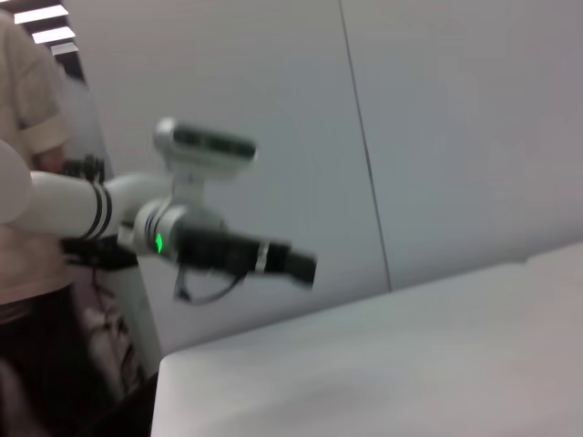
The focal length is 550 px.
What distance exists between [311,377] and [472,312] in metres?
0.253

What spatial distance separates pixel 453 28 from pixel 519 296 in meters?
0.446

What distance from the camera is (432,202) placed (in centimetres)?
98.3

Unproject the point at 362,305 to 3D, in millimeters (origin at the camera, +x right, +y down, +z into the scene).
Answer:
(106, 137, 895)

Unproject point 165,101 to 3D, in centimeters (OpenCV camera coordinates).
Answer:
(-20.3, -18.6, 86.0)

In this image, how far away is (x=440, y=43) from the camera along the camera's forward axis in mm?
922

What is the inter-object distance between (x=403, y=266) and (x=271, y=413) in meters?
0.455

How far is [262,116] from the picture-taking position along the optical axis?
0.901 m

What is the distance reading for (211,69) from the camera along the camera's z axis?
86.7 cm

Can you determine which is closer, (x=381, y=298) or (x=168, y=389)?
(x=168, y=389)

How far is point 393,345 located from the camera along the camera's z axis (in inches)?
28.74

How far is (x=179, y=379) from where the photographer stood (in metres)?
0.772

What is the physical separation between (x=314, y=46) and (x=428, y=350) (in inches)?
19.87

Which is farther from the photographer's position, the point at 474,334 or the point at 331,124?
the point at 331,124

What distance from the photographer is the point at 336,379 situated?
67.2cm

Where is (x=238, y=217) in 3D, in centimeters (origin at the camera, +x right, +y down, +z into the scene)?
(-9.8, -0.6, 92.7)

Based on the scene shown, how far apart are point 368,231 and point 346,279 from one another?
0.312 ft

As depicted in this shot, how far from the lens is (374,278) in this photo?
0.996m

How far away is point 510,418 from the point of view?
528 millimetres

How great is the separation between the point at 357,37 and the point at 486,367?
0.552m

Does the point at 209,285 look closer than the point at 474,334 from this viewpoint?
No
